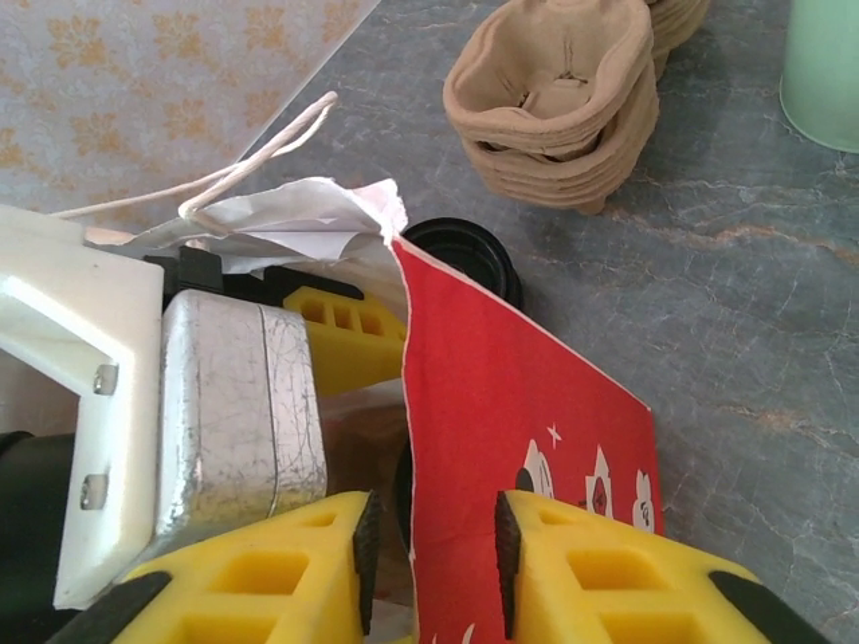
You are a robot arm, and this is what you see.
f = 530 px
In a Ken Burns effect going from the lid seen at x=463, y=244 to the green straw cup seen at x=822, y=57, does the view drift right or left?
right
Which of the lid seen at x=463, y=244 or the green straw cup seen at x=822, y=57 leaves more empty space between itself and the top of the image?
the lid
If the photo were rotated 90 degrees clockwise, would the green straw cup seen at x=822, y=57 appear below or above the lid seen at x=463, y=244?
below
